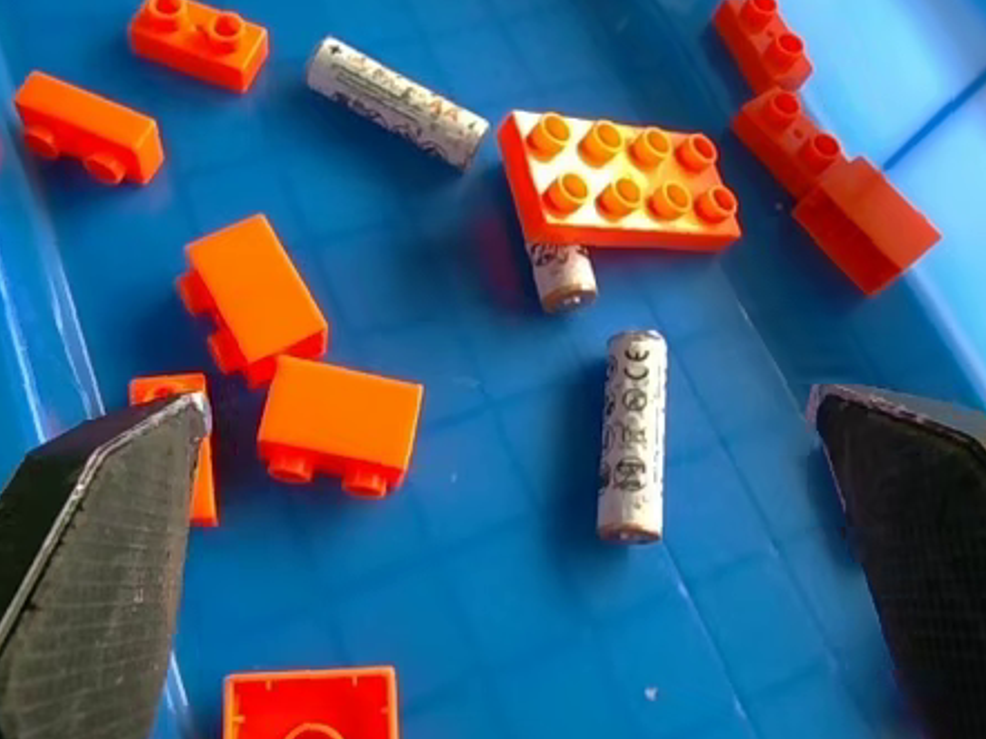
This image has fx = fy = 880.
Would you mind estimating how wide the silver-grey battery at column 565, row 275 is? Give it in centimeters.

1.3 cm.

